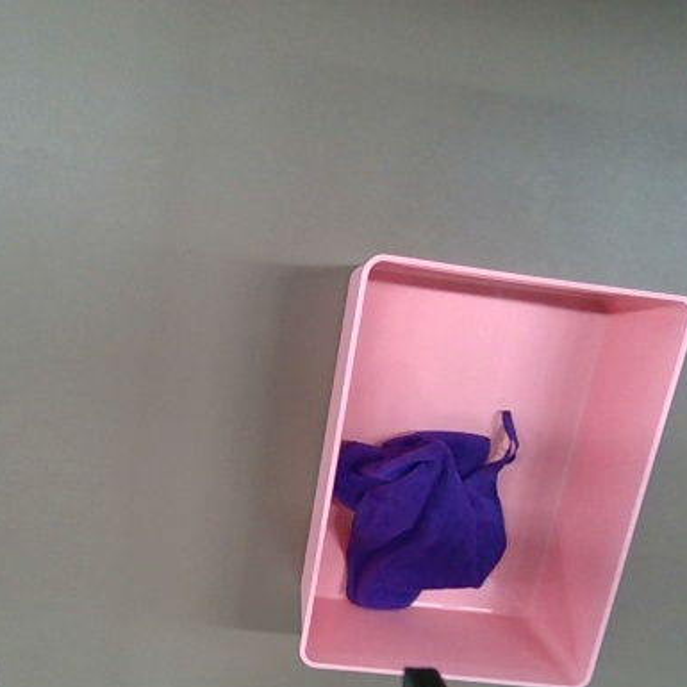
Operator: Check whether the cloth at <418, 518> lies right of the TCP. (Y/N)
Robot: Y
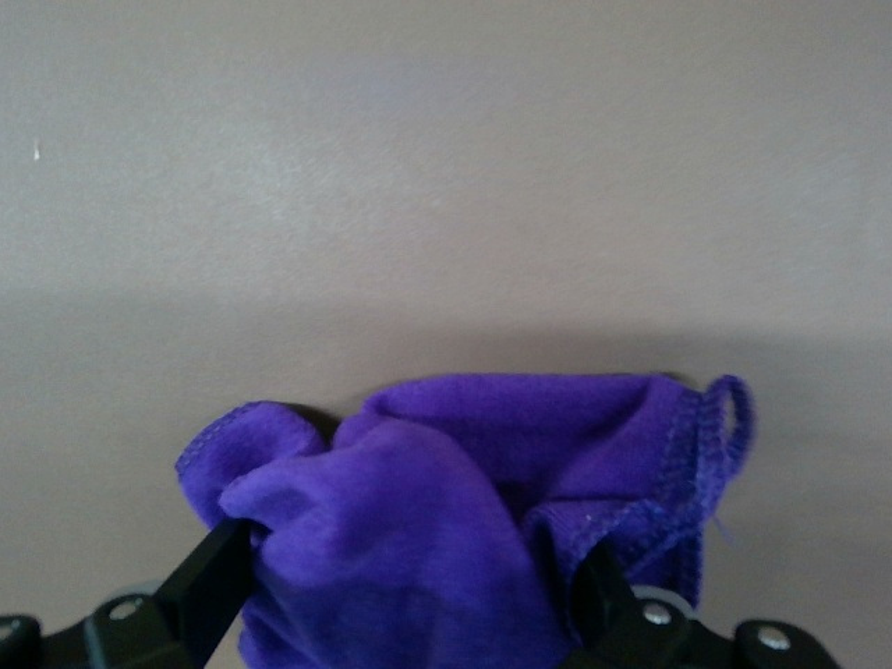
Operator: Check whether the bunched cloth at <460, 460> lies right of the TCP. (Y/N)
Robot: Y
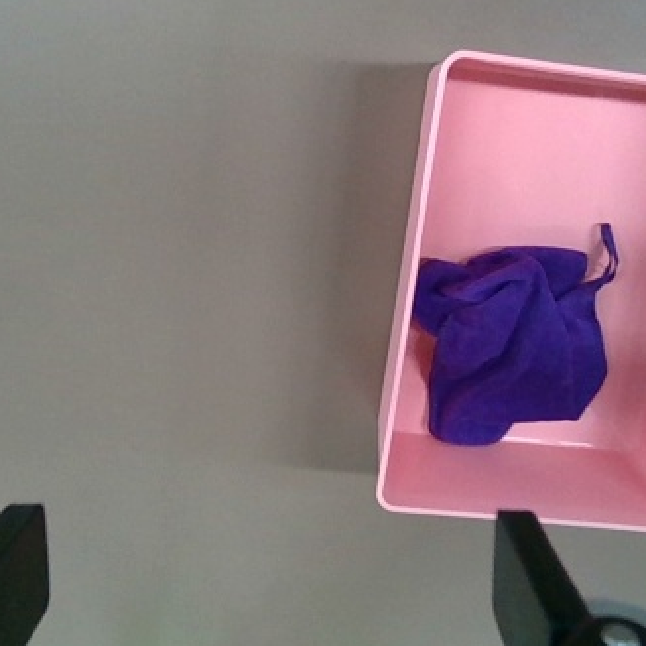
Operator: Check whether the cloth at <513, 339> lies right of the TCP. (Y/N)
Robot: Y
